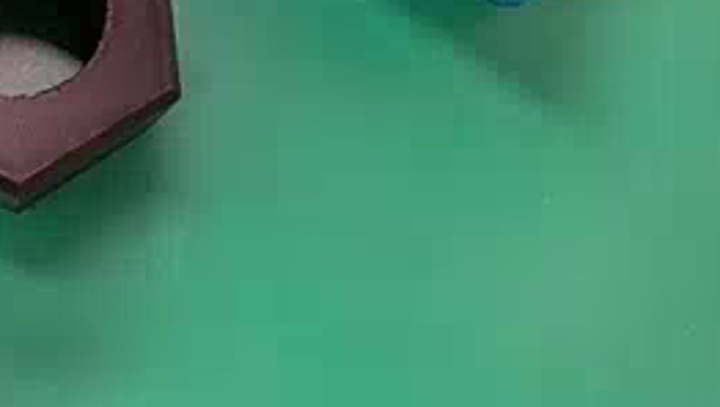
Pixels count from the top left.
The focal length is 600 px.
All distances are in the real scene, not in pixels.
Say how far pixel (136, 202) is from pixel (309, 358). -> 8.7 cm
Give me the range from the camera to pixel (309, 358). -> 22.4 cm
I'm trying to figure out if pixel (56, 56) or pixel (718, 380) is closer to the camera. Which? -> Pixel (56, 56)
